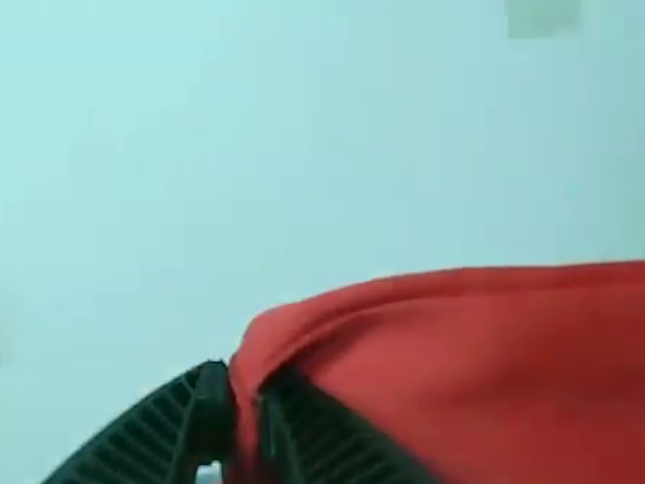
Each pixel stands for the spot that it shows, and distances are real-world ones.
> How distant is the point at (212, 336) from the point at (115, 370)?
About 10.1 centimeters
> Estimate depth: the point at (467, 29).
About 54.6 centimeters
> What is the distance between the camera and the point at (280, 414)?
About 11.4 centimeters
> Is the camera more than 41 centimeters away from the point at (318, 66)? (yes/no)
Yes
